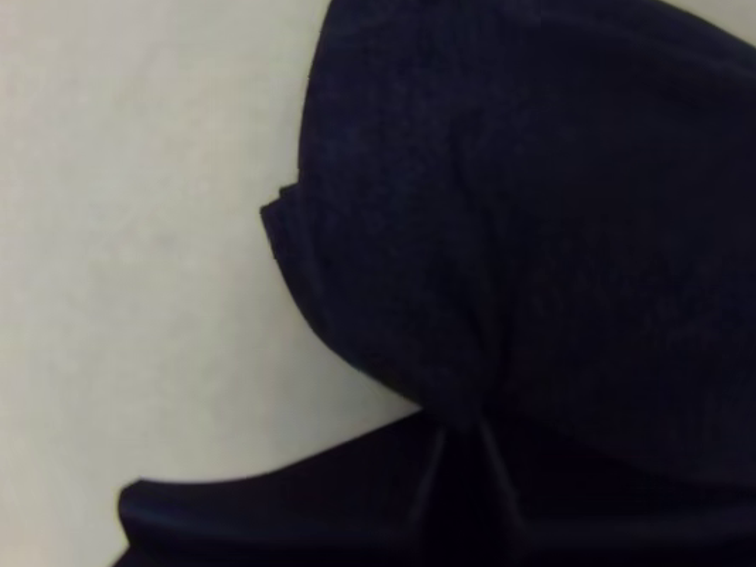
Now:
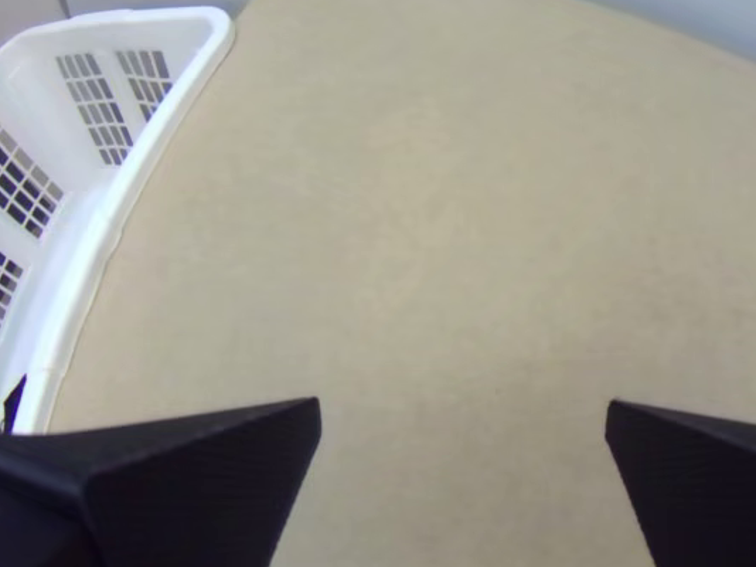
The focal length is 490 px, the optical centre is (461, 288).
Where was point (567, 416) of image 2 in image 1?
out of view
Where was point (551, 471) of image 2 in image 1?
out of view
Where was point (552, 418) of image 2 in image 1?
out of view
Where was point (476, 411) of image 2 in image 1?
out of view
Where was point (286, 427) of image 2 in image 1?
on the gripper
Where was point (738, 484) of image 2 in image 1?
on the gripper
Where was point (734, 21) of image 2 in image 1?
out of view
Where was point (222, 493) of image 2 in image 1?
on the gripper
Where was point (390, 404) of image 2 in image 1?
out of view
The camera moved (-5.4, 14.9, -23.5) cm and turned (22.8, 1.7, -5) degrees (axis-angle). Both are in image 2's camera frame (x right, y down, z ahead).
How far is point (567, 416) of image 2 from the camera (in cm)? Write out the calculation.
In image 1: out of view, so can't triangulate
Depth ≈ 25.5 cm
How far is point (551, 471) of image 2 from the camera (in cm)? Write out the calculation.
In image 1: out of view, so can't triangulate
Depth ≈ 24.2 cm
